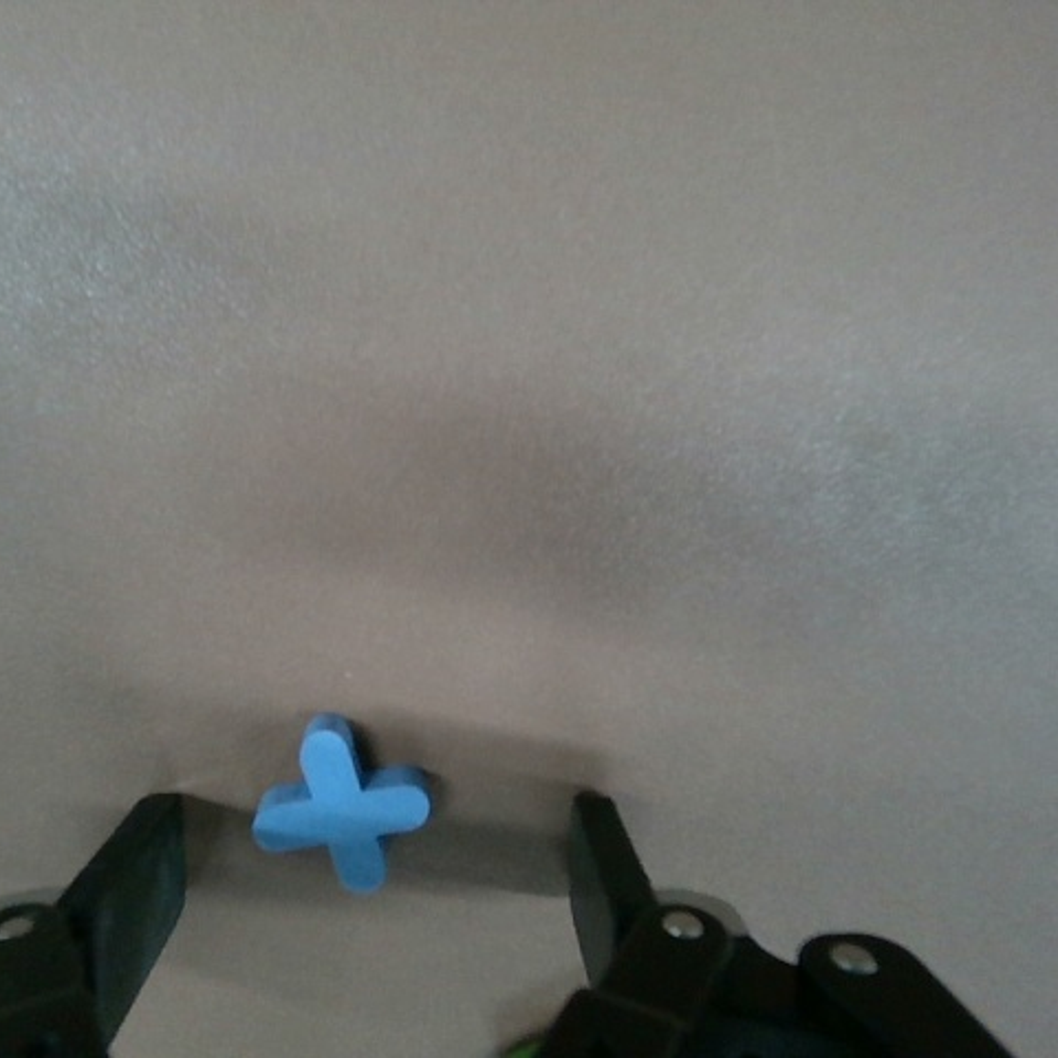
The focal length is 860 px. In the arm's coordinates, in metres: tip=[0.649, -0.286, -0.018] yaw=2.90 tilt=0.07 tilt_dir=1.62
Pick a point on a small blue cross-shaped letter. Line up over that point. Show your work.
Small blue cross-shaped letter: pixel (342, 810)
Where the gripper would land: (376, 861)
Gap right in the image: about -0.004 m
Gap up in the image: about 0.022 m
Image right, in the arm's axes = (cos(yaw), sin(yaw)) = (cos(2.90), sin(2.90)) = (-0.971, 0.239)
Image up, in the arm's axes = (-sin(yaw), cos(yaw)) = (-0.239, -0.971)
Move = gap right * image right + gap up * image up = -0.004 * (-0.971, 0.239) + 0.022 * (-0.239, -0.971) = (-0.001, -0.022) m
Target = tip + move = (0.649, -0.286) + (-0.001, -0.022) = (0.648, -0.308) m
Distance to move = sqrt((-0.001)^2 + (-0.022)^2) = 0.022 m
Lined up before the move (within 0.02 m)? 0.022 >= 0.02, so no
